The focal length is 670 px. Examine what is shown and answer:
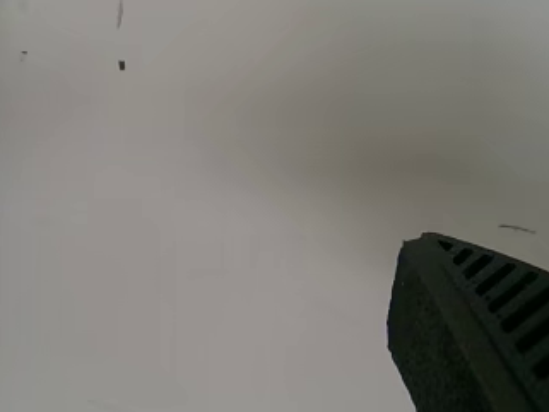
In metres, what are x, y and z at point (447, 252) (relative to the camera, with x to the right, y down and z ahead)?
(0.027, 0.007, 0.110)

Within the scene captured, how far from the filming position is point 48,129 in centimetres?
37.2

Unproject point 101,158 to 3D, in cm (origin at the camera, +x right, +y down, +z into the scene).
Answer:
(-9.9, -2.7, 37.4)

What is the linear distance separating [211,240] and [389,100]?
146 mm

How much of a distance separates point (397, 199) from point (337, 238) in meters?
0.046

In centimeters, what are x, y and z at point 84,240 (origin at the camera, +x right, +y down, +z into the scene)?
(-10.5, 1.9, 35.9)

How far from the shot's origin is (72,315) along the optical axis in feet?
1.136

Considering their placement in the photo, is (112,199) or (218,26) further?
(218,26)

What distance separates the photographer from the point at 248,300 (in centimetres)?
37.1

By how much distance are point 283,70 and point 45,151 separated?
0.153 m

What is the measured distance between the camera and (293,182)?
397 millimetres

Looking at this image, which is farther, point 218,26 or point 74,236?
point 218,26

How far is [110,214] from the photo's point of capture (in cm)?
36.6

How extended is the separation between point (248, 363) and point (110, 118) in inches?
6.29

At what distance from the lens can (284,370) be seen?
0.365 metres

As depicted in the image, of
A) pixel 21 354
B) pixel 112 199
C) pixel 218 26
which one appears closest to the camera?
pixel 21 354

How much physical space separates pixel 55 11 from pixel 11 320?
0.616 ft

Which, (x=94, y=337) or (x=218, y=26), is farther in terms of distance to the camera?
(x=218, y=26)

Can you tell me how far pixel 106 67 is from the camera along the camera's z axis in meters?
0.391

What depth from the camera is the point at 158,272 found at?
36.4 centimetres

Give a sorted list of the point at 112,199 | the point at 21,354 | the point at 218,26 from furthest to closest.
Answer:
the point at 218,26, the point at 112,199, the point at 21,354

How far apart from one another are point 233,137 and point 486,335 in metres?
0.314

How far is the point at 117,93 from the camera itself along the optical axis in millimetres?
388
